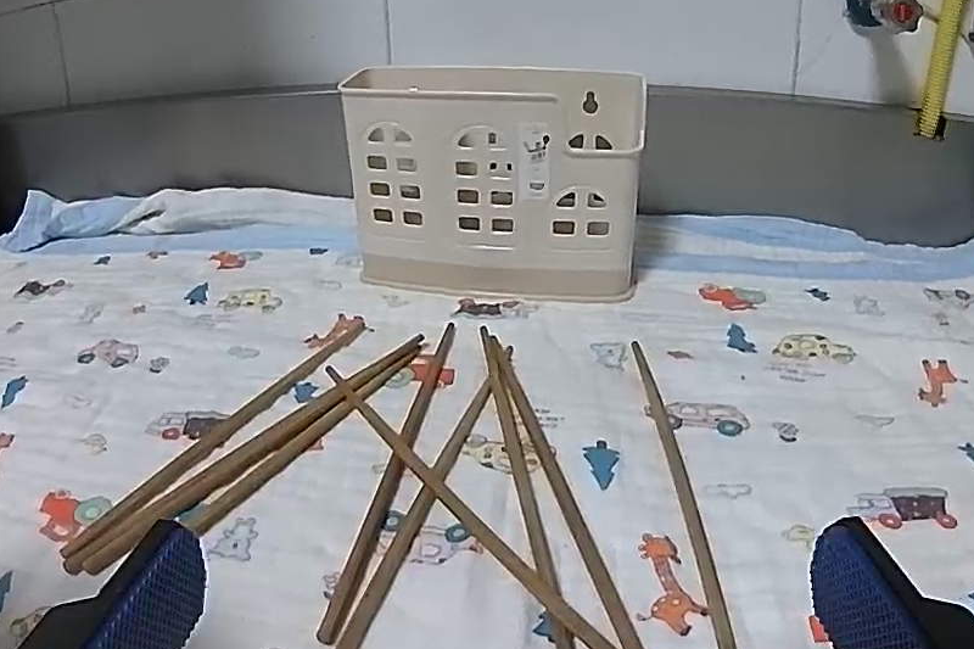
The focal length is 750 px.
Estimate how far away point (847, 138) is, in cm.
55.5
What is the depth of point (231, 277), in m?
0.545
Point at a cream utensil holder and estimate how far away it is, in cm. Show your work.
Location: (492, 183)
Opposite edges: (350, 178), (638, 187)
Size in the image = sqrt((638 - 350)**2 + (187 - 178)**2) = 288 px
True size ~ 19.1 cm
Distance from the camera = focal length * true size / size in the image = 750 * 19.1 / 288 = 49.7 cm
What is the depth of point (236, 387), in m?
0.426
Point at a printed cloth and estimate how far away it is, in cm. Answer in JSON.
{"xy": [869, 438], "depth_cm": 37.2}
